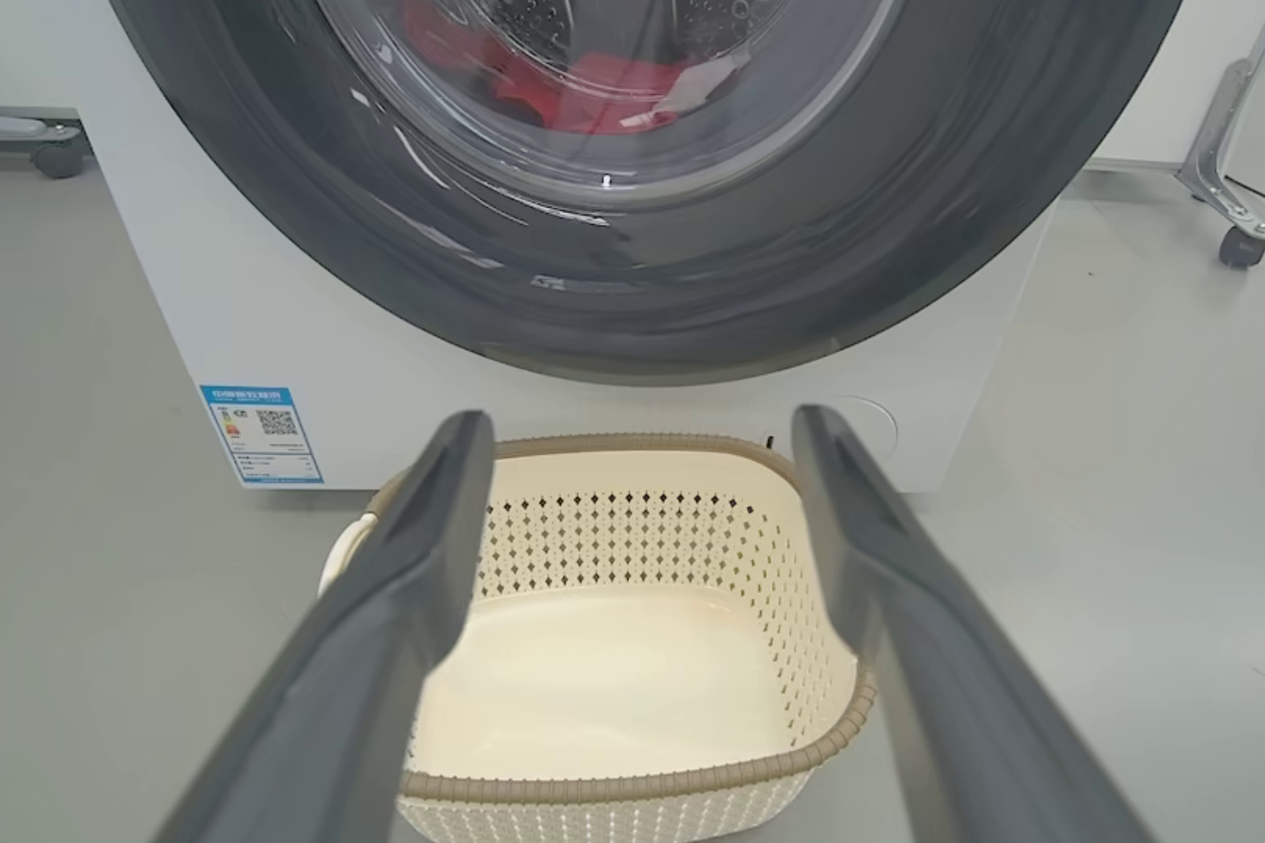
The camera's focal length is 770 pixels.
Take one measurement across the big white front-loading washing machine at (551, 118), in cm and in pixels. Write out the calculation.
Physical size ≈ 49.8 cm
Endpoints: (83, 118), (1114, 118)
Size in the image = 1114 − 83 = 1031 px
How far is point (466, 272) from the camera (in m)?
0.409
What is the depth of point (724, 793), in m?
0.350
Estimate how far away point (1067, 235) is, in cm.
99.1
